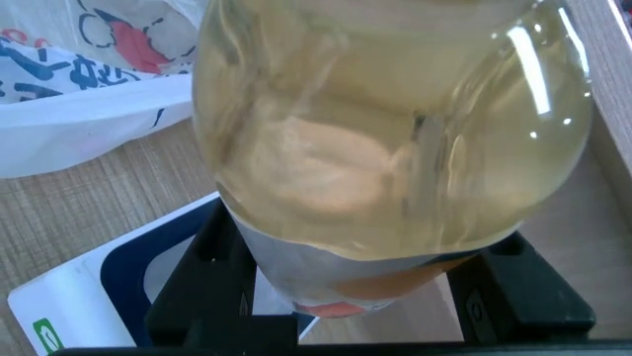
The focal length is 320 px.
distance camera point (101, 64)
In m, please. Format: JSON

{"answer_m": 0.225}

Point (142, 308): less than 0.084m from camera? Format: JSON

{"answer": false}

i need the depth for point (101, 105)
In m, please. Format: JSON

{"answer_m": 0.141}

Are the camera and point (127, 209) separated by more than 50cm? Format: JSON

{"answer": false}

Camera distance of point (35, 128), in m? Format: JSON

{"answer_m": 0.118}

